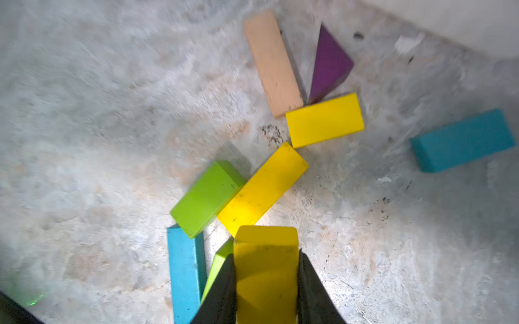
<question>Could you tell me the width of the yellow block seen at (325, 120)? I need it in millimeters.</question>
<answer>30 mm</answer>
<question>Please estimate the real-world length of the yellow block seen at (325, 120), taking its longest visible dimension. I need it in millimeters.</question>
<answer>60 mm</answer>
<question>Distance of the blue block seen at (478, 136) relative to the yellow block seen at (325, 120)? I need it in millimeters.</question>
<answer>114 mm</answer>
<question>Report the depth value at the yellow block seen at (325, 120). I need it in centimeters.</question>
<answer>15.5 cm</answer>
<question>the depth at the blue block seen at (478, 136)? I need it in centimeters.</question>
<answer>13.9 cm</answer>
